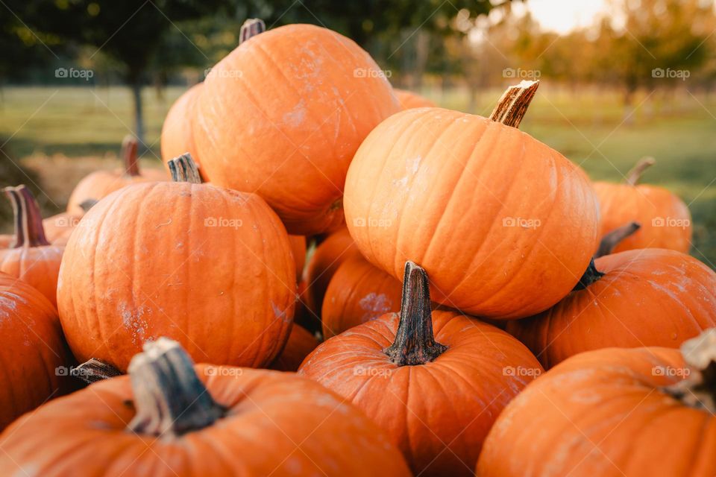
> Let's figure out how wide the pumpkin at (472, 209) is.
The pumpkin at (472, 209) has a width of 256 millimetres.
> What would you say the width of the pumpkin stem at (415, 322) is?
The estimated width of the pumpkin stem at (415, 322) is 31 millimetres.
> distance from camera to the pumpkin at (472, 209)?
Along the camera's viewing axis, the pumpkin at (472, 209) is 780 millimetres out.
> What's the overall length of the pumpkin stem at (415, 322)?
Tip to tip, the pumpkin stem at (415, 322) measures about 98 millimetres.
